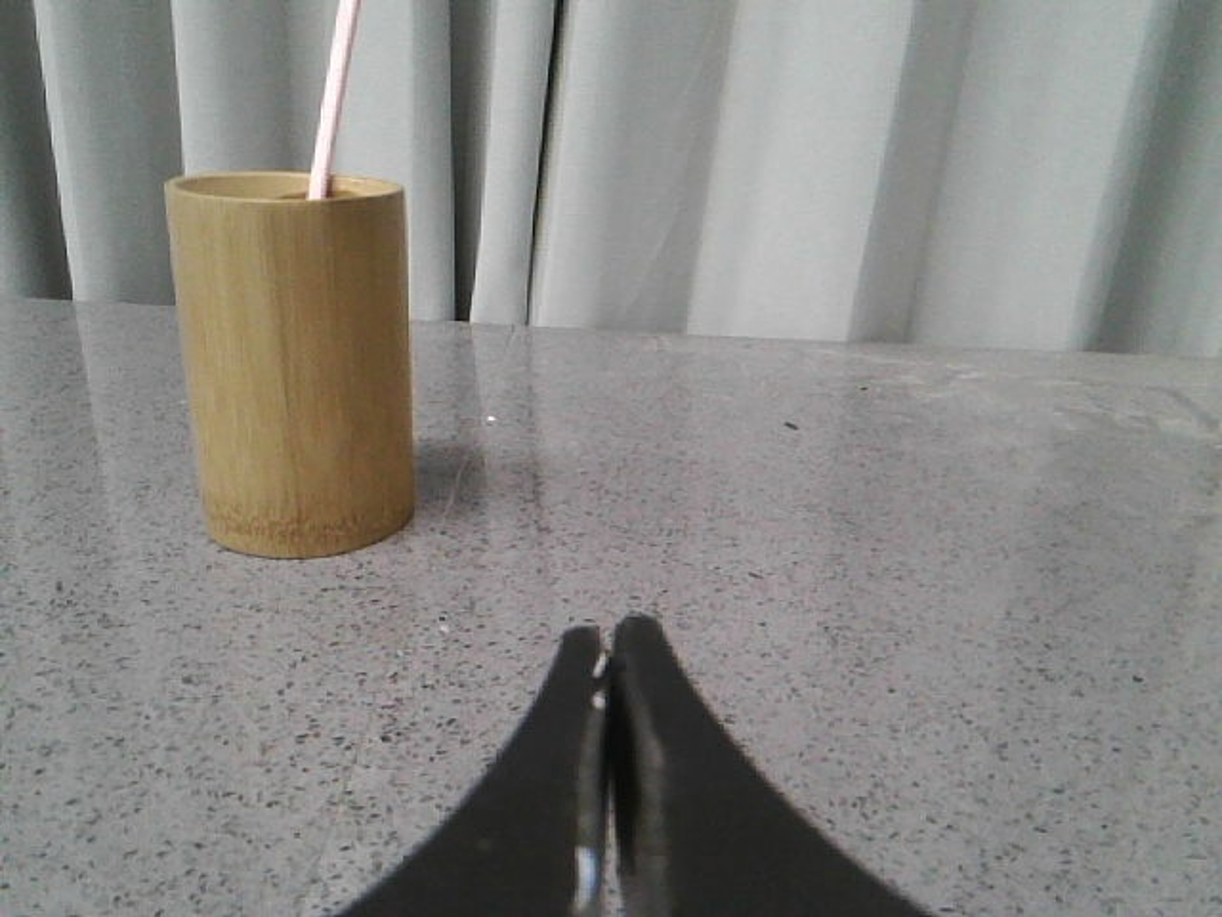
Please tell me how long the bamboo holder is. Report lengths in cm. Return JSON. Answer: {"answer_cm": 14.9}
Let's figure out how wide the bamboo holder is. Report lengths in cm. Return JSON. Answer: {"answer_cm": 7.5}
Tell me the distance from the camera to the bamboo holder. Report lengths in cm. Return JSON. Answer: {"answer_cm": 30.7}
